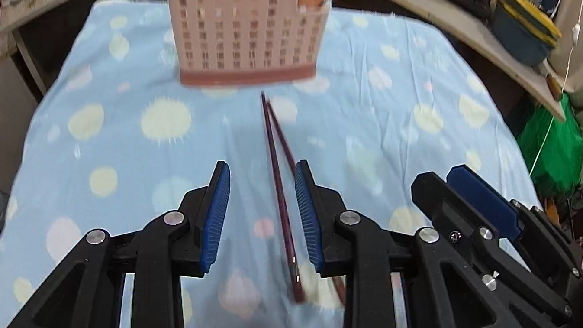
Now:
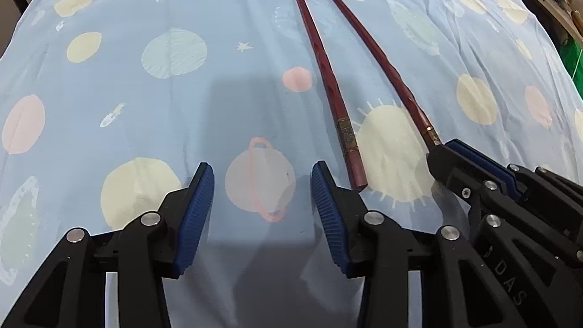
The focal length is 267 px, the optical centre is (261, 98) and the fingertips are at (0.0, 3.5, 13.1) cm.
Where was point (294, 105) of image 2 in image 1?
[260, 249]
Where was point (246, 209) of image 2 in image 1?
[232, 313]
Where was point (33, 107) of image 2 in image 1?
[70, 228]
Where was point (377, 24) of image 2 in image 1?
[331, 172]
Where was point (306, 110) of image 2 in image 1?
[269, 253]
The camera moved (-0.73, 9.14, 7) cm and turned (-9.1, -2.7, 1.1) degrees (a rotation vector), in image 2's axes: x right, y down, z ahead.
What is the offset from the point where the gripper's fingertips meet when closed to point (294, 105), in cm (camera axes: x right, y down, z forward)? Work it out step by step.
Same point in image 1: (260, 249)
Lens distortion: too large to triangulate
Estimated depth ≈ 15.2 cm
Right of the camera = (x − centre x) × depth ÷ focal length = (294 − 261) × 15.2 ÷ 267 = 1.9 cm
Down from the camera = (y − centre y) × depth ÷ focal length = (105 − 98) × 15.2 ÷ 267 = 0.4 cm
Offset = (right, down, depth) − fingertips = (1.9, 0.4, 15.2) − (0.0, 3.5, 13.1) = (1.9, -3.1, 2.1) cm
If I closed now, would that point be between the fingertips? no
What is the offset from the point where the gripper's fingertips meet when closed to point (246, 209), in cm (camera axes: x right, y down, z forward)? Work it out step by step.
Same point in image 1: (232, 313)
Lens distortion: too large to triangulate
Estimated depth ≈ 11.6 cm
Right of the camera ≈ -0.7 cm
Down from the camera ≈ 5.1 cm
Offset = (right, down, depth) − fingertips = (-0.7, 5.1, 11.6) − (0.0, 3.5, 13.1) = (-0.7, 1.6, -1.5) cm
If I closed now, would that point be between the fingertips? maybe
